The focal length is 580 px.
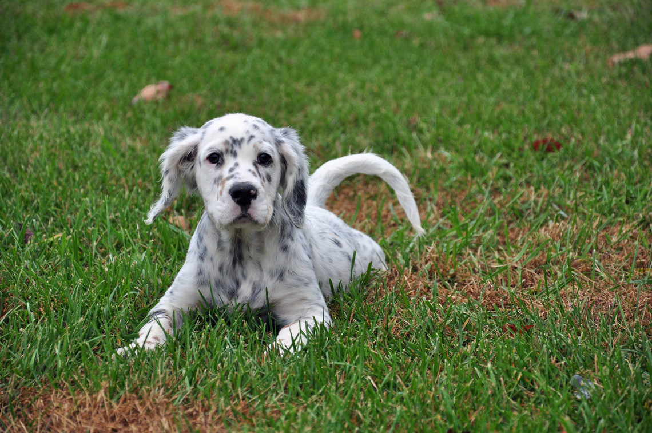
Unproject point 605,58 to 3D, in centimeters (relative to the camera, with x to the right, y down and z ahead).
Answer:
(327, -185, 680)

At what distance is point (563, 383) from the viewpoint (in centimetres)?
236

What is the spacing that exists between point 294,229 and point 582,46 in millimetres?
5863

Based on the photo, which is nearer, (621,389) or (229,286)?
(621,389)

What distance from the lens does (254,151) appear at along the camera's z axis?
2713 millimetres

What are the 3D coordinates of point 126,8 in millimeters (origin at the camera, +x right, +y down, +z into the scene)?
(-2982, -3106, 8695)

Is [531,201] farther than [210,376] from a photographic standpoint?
Yes

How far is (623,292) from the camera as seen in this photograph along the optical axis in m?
3.19

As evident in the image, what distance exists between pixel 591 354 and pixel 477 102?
3.87 metres

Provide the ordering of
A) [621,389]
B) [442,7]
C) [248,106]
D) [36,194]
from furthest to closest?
[442,7]
[248,106]
[36,194]
[621,389]

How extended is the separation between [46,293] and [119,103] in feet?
10.6

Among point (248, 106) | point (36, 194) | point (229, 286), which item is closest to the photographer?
point (229, 286)

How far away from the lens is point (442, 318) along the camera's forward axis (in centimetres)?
296

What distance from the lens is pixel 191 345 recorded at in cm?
266

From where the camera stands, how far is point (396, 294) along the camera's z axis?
323 centimetres

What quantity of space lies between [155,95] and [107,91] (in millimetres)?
575

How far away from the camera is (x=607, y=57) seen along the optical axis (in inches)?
268

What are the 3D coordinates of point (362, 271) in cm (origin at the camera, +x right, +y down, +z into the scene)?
(22, 33, 349)

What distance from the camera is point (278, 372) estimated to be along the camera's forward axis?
2.40 metres

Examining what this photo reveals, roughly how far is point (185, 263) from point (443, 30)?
6.40 metres

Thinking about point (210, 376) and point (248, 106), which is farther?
point (248, 106)

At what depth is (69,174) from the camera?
4.40 m

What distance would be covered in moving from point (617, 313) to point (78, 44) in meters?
6.75
